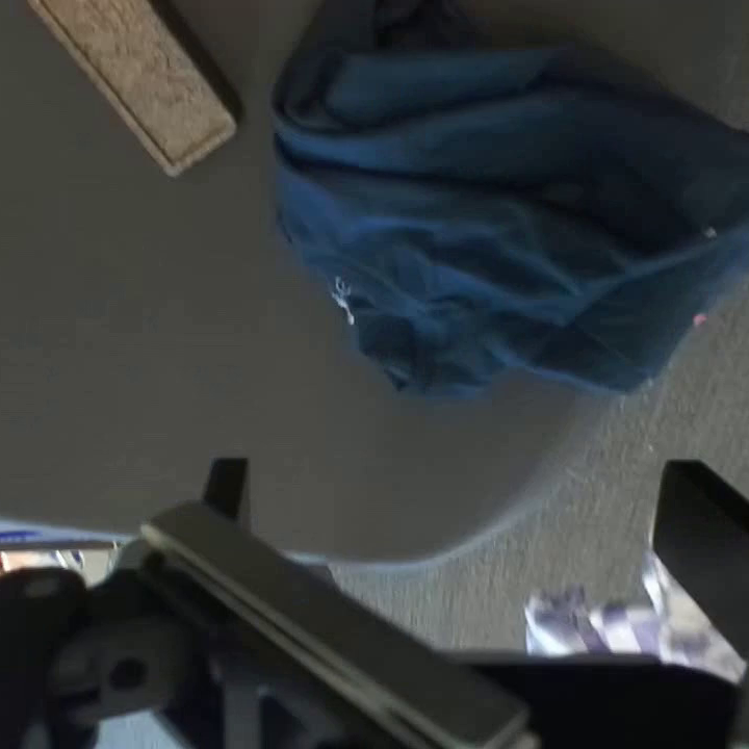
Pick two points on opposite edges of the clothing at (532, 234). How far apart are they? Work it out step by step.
Actual size ≈ 25.7 cm
Edge pixels: (276, 144), (715, 299)
Size in the image = √((715 − 276)² + (299 − 144)²) = 466 px
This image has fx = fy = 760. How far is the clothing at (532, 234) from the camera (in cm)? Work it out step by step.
Depth = focal length × actual size / size in the image = 760 × 25.7 / 466 = 41.9 cm
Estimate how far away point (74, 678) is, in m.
0.084
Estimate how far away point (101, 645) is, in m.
0.104
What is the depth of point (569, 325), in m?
0.432
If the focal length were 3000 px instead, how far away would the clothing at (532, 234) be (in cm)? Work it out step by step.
Depth = focal length × actual size / size in the image = 3000 × 25.7 / 466 = 165.5 cm
